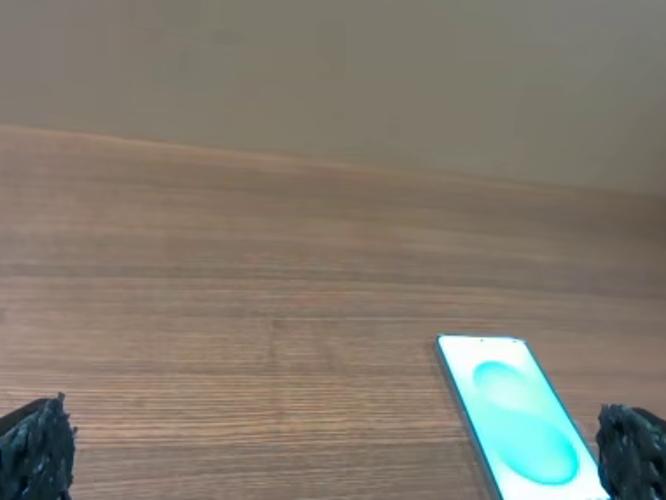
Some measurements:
Which one is closer up, the spot at pixel (315,77) or the spot at pixel (151,350)?
Answer:
the spot at pixel (151,350)
What distance is there between the spot at pixel (315,77) and the spot at pixel (161,291)?
Answer:
approximately 30.8cm
The spot at pixel (429,20) or the spot at pixel (483,490), farther from camera?
Answer:
the spot at pixel (429,20)
